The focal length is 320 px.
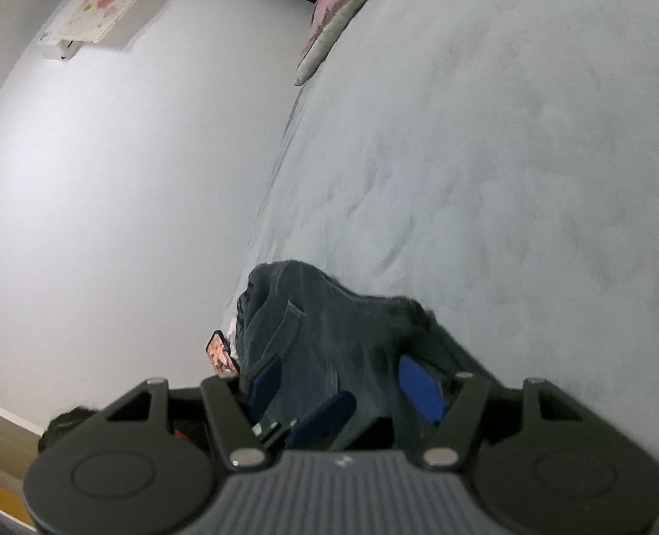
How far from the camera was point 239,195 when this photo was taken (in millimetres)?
1632

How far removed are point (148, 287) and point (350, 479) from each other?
1675mm

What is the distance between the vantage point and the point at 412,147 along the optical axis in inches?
10.01

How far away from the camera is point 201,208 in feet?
5.13

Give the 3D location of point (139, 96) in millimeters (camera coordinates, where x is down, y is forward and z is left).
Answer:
(-976, 1429, 1081)

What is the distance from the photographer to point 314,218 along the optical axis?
46.0 cm

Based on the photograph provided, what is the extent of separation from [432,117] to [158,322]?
62.86 inches

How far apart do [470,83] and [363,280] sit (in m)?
0.18

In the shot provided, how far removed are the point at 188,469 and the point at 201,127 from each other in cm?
183.6

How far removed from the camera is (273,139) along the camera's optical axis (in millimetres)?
1690

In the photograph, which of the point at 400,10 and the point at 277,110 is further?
the point at 277,110

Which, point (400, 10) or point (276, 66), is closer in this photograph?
point (400, 10)

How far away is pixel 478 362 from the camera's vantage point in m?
0.14

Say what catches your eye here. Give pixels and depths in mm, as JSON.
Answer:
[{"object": "phone", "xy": [222, 353], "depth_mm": 528}, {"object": "white wall", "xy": [117, 179], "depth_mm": 1401}]

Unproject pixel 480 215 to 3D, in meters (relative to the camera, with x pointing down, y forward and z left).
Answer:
(-0.030, 0.165, -0.083)

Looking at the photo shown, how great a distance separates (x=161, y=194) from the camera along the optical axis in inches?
58.66

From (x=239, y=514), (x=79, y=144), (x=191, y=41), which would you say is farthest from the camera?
(x=191, y=41)

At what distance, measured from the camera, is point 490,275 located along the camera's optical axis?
0.15 metres
